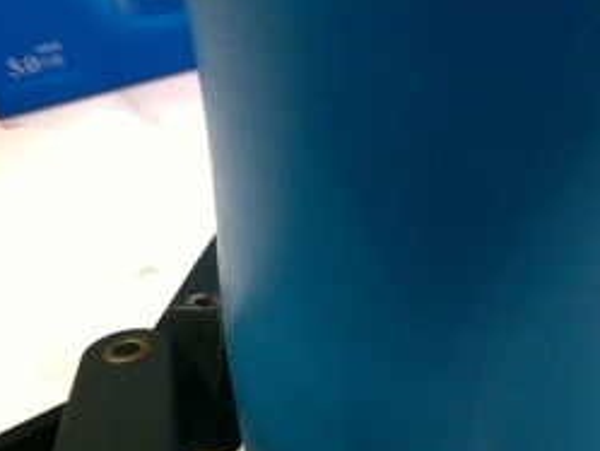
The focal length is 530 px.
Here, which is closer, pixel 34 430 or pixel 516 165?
pixel 516 165

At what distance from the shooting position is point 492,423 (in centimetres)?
5.9

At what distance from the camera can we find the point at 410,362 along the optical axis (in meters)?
0.056

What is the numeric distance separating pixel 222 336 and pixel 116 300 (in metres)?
0.144

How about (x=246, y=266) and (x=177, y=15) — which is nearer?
(x=246, y=266)

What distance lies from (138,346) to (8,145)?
0.296 metres

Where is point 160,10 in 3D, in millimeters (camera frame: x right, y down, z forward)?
(-95, -148, 368)

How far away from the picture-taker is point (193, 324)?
0.085 meters

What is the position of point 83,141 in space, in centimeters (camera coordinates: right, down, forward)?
(-12.9, -5.1, 32.5)

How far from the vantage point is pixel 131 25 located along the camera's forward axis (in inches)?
14.28

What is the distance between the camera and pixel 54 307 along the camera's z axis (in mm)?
213

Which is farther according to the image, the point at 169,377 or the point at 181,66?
the point at 181,66

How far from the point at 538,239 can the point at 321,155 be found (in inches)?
0.84

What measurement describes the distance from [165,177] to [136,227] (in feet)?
0.145

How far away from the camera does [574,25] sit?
0.037 m

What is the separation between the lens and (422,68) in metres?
0.040

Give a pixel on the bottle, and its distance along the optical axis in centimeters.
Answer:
[446,201], 4.6 centimeters

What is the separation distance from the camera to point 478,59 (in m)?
0.039
